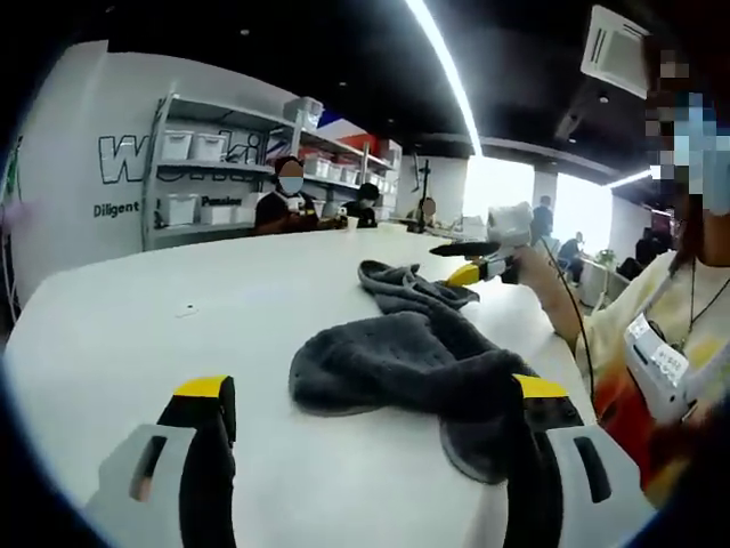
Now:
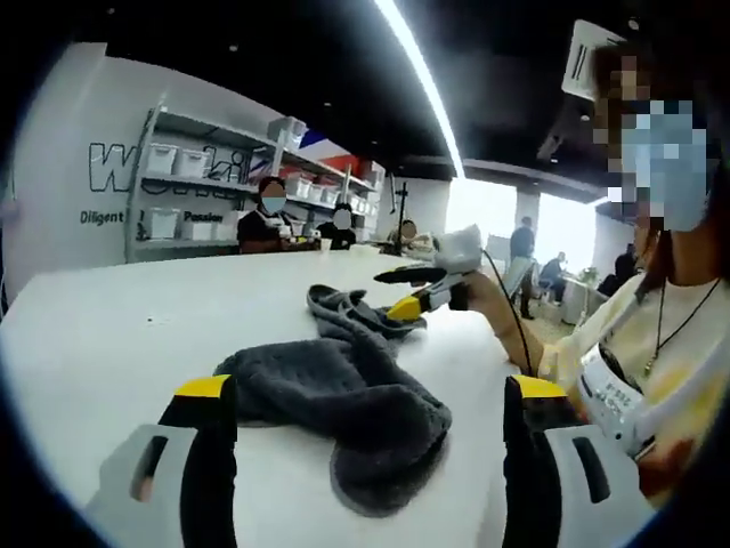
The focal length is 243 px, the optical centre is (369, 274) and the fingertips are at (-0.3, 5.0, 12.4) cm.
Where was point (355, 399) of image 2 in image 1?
[470, 367]
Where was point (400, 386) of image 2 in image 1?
[505, 352]
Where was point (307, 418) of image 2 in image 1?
[417, 395]
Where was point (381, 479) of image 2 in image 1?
[494, 446]
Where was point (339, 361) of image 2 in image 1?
[425, 334]
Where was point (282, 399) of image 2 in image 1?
[389, 376]
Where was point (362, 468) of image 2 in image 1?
[481, 436]
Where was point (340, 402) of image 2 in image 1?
[455, 373]
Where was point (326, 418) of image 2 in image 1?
[442, 391]
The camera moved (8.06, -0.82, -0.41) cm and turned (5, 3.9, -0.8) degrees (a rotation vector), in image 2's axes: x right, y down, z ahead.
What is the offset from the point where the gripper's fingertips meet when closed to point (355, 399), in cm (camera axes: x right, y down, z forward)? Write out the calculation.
Match in image 1: (470, 367)
Lens distortion: too large to triangulate
Depth ≈ 17.8 cm
Right of the camera ≈ -1.1 cm
Down from the camera ≈ 10.1 cm
From the fingertips = (right, down, depth) - fingertips = (-1.1, 10.1, 17.8) - (-0.3, 5.0, 12.4) = (-0.8, 5.1, 5.4) cm
Is that point where the fingertips would close? no
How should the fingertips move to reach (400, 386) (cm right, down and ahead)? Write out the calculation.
Match in image 1: (505, 352)
Lens distortion: too large to triangulate
Depth ≈ 18.2 cm
Right of the camera ≈ 2.6 cm
Down from the camera ≈ 9.2 cm
From the fingertips = (right, down, depth) - fingertips = (2.6, 9.2, 18.2) - (-0.3, 5.0, 12.4) = (2.9, 4.2, 5.8) cm
Is that point where the fingertips would close? no
